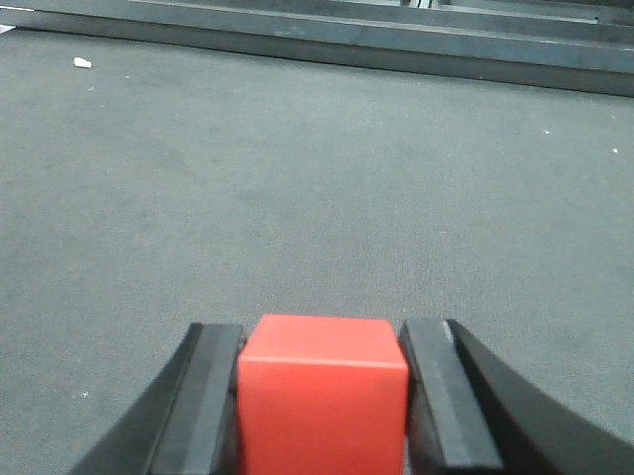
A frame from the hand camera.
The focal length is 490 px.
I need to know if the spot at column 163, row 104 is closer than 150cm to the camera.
yep
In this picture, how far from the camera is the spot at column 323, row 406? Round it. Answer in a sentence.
Its depth is about 10cm.
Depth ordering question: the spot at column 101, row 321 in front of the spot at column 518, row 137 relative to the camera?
yep
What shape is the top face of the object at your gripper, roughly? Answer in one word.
Square
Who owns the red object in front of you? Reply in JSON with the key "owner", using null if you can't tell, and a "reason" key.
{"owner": null, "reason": "The photo can't show who owns the red object."}
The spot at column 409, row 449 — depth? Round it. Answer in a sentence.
Its depth is about 10cm.
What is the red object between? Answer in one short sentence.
The red object is between your two gripper fingers.
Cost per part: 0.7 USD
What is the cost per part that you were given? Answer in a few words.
0.7 USD per part
